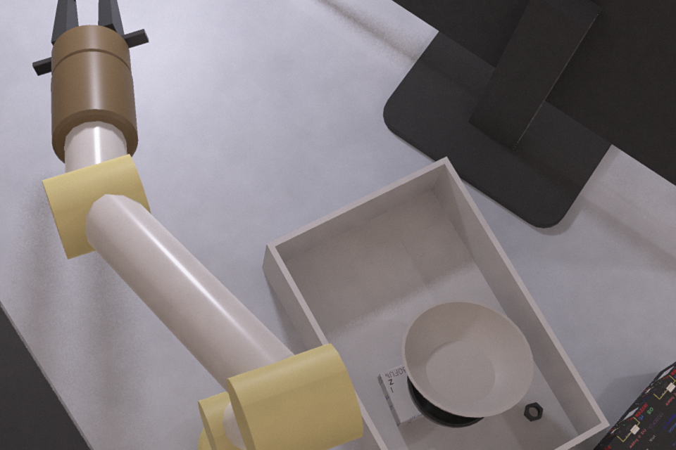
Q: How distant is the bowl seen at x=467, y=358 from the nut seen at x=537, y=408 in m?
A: 0.10 m
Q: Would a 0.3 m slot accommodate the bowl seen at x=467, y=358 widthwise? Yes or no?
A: yes
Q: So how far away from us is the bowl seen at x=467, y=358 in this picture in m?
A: 1.22 m
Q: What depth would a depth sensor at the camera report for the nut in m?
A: 1.26 m
